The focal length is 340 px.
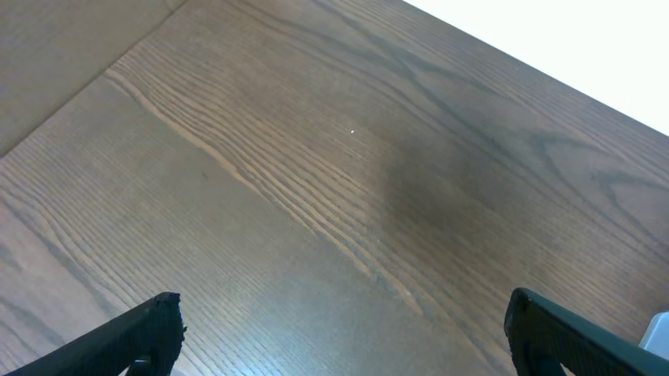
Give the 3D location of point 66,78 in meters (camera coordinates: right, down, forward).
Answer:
(-0.373, -0.152, 0.463)

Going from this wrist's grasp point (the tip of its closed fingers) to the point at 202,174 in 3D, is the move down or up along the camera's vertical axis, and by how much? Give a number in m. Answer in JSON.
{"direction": "up", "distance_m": 0.051}

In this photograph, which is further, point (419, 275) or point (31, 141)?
point (31, 141)

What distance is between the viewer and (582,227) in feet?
1.244

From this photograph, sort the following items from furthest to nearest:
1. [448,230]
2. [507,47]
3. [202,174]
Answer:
[507,47]
[202,174]
[448,230]

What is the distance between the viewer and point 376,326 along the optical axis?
1.135 feet

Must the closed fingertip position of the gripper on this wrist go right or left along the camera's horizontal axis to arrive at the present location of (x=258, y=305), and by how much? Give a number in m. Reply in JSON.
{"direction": "left", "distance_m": 0.081}

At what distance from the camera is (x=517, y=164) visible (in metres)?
0.407

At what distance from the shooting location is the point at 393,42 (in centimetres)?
47.5

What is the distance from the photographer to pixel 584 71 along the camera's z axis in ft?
1.362

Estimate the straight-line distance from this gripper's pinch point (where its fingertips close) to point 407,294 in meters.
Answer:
0.283

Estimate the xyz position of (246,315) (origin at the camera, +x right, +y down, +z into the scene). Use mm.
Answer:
(-94, 132, 351)

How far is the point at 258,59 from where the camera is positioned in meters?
0.469

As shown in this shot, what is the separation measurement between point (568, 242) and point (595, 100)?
0.202 metres

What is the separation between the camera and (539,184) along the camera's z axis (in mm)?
398

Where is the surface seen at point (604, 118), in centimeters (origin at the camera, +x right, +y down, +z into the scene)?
(34.1, -9.0, 42.7)

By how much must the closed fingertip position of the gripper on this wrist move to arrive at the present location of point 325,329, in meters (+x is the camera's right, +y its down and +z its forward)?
(-0.010, 0.110, 0.250)

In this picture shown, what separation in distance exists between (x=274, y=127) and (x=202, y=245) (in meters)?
0.166

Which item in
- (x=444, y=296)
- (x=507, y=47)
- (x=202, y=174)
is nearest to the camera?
(x=444, y=296)

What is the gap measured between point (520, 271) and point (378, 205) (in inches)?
6.57

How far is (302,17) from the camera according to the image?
0.495 metres

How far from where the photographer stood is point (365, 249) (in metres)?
0.374

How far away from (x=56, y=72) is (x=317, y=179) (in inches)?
15.79

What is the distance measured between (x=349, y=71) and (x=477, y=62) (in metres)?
0.175

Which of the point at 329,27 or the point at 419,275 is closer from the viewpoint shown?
the point at 419,275

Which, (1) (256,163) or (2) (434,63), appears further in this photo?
(2) (434,63)

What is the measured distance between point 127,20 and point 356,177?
16.59 inches
